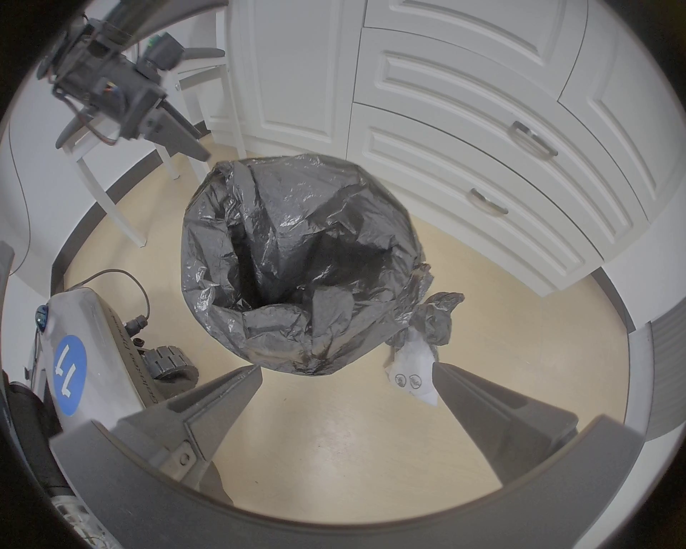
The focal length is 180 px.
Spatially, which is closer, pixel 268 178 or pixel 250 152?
pixel 268 178

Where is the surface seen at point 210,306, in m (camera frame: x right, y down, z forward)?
(-0.095, 0.023, 0.114)

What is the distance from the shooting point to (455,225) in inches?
18.96

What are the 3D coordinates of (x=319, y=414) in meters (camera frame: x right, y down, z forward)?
(-0.043, 0.254, 0.288)

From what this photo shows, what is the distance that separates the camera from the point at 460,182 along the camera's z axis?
376mm

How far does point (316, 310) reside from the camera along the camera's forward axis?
0.13 m

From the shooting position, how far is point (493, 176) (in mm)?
314

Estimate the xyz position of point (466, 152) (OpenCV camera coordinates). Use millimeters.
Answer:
(272, -268, 314)

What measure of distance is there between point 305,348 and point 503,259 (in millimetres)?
623

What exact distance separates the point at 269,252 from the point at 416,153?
0.42m

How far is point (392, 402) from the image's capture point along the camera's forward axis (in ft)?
1.00

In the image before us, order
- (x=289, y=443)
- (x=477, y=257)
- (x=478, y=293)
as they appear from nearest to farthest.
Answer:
(x=289, y=443) < (x=478, y=293) < (x=477, y=257)

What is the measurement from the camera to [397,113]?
1.065ft

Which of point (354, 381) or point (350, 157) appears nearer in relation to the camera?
point (354, 381)

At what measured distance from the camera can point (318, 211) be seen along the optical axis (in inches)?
6.85

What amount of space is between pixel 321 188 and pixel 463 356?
17.32 inches

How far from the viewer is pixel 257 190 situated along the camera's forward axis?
7.05 inches

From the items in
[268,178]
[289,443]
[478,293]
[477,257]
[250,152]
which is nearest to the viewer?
[268,178]

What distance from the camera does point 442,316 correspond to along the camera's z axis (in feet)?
0.90

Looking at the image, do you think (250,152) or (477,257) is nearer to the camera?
(477,257)

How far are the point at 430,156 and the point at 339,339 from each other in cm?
45.6

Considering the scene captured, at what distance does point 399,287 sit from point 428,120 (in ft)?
1.31

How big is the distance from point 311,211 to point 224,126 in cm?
86.8
